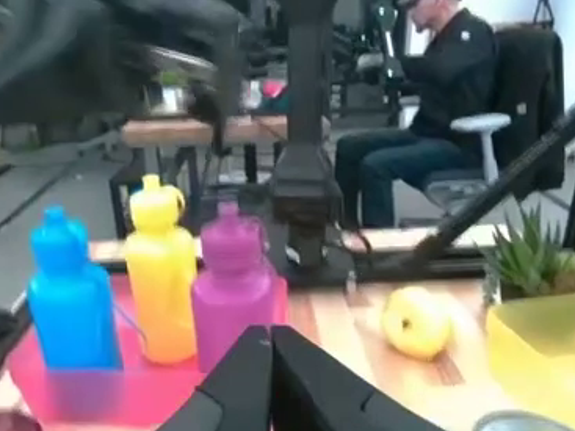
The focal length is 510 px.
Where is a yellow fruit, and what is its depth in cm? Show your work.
Location: (415, 322)
Edges: (378, 323), (452, 323)
Size in pixels = 452 - 378 = 74 px
True size ≈ 7.3 cm
Distance = focal length * true size / size in pixels = 510 * 7.3 / 74 = 50.3 cm
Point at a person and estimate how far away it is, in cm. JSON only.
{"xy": [437, 68], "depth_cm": 201.9}
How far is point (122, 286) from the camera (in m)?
0.612
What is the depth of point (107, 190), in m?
3.820
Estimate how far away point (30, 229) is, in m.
3.284
